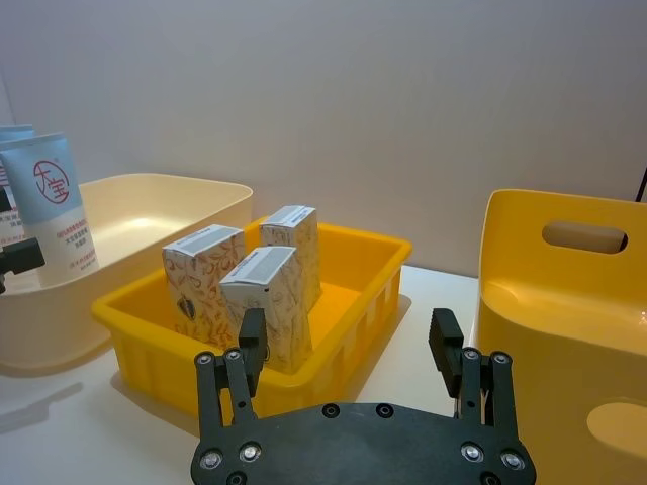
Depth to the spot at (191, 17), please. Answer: Estimated at 51.9 centimetres.
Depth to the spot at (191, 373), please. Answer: Estimated at 25.8 centimetres.
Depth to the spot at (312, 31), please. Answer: Estimated at 46.6 centimetres.
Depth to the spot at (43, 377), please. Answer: Estimated at 31.7 centimetres.
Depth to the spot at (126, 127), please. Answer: Estimated at 63.3 centimetres.
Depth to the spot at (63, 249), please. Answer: Estimated at 35.5 centimetres.
